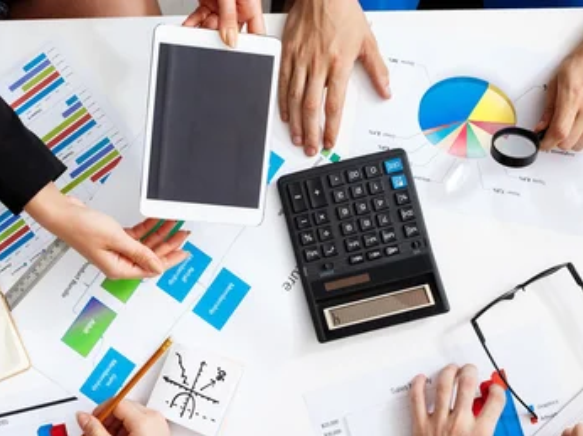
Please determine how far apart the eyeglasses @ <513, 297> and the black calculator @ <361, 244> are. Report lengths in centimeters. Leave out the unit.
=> 17.2
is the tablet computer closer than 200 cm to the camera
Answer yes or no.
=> yes
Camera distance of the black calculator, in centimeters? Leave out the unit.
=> 114.2
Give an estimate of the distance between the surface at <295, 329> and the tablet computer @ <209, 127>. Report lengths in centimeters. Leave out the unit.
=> 23.3
